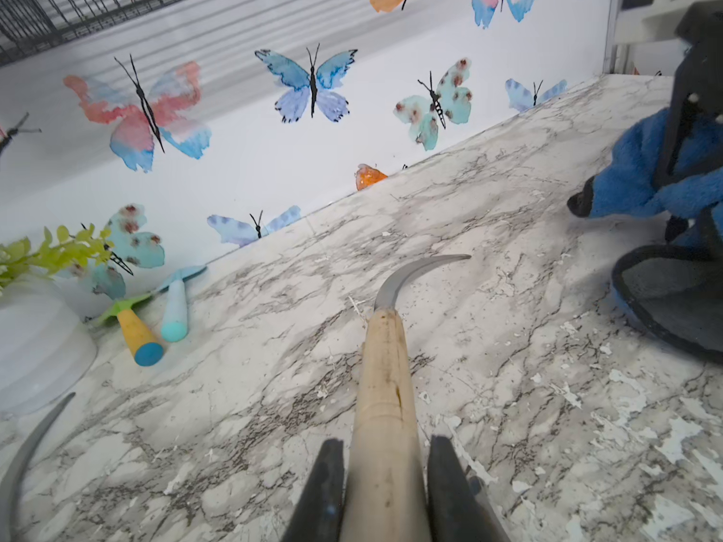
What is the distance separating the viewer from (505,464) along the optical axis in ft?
0.598

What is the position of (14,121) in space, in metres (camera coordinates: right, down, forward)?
(-0.395, -0.160, 0.385)

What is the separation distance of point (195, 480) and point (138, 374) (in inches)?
6.21

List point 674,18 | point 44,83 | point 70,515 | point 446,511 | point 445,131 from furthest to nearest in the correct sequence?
point 445,131 > point 44,83 > point 70,515 > point 674,18 > point 446,511

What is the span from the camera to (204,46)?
1.339ft

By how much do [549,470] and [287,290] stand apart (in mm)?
281

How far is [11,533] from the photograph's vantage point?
0.818 feet

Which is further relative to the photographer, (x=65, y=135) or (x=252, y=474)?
(x=65, y=135)

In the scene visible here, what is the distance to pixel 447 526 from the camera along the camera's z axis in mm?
60

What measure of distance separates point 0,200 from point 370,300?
47.3 centimetres

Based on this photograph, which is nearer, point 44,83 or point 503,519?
point 503,519

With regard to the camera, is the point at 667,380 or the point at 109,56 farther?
the point at 109,56

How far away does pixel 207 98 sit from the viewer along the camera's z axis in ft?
1.422

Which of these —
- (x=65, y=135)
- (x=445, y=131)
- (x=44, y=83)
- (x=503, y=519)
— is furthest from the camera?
(x=445, y=131)

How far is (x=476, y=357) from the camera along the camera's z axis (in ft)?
0.776

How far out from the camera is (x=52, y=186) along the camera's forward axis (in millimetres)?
424

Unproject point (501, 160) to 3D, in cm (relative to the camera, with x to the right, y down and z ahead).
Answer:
(19.4, -14.3, 44.2)

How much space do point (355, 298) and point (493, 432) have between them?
0.168 m

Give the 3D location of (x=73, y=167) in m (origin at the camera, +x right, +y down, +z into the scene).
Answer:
(-0.361, -0.122, 0.422)

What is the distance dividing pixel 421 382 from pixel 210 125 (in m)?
0.418

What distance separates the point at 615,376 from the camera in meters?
0.197

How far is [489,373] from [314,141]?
40.6 centimetres

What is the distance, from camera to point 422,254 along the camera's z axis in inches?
13.50
